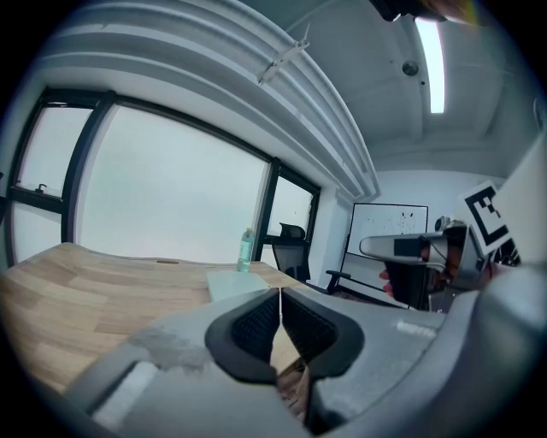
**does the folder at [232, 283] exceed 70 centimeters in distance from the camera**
No

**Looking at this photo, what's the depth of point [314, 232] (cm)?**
181.4

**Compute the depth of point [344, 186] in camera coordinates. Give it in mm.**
1960

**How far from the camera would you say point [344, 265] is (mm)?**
2093

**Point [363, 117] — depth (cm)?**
163.4

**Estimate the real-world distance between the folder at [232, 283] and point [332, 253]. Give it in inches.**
67.3

